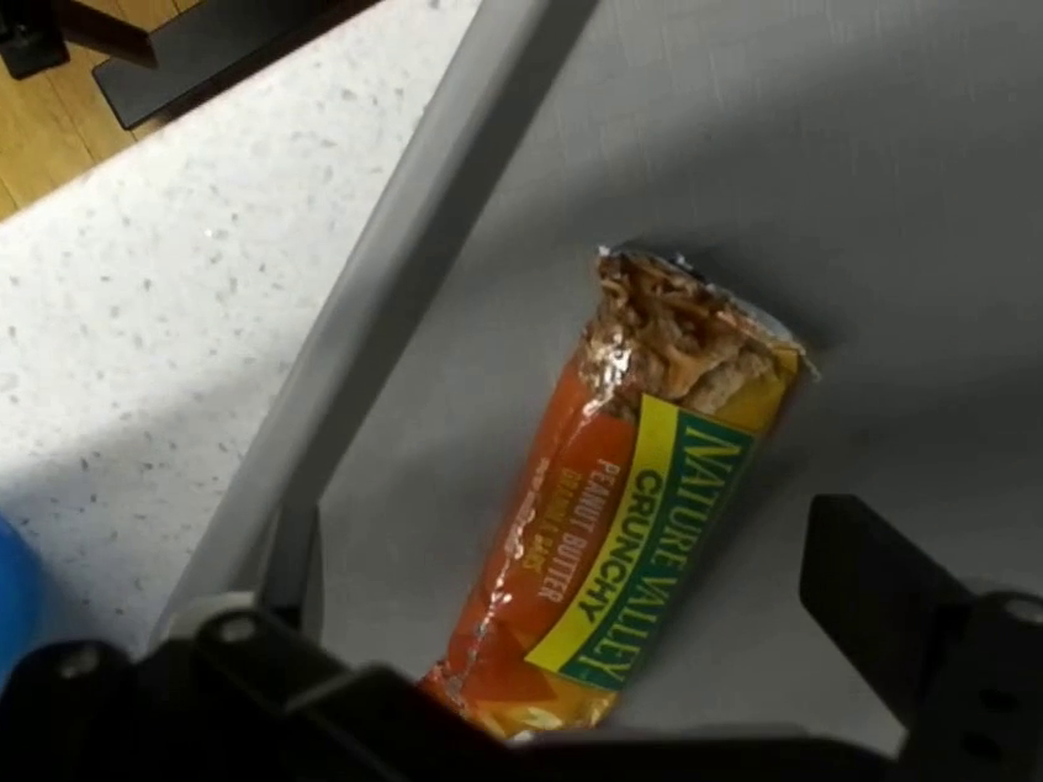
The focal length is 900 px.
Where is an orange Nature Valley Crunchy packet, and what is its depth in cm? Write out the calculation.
Pixel: (678, 374)
Endpoints: (523, 473), (696, 546)
Apparent size = sqrt((696 - 523)^2 + (546 - 473)^2) = 188 px
Actual size ≈ 4.0 cm
Depth = focal length * actual size / apparent size = 900 * 4.0 / 188 = 19.1 cm
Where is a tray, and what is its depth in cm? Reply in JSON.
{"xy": [887, 156], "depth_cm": 19.0}
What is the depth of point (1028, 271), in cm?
19.4
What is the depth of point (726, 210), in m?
0.197
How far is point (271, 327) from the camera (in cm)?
21.7
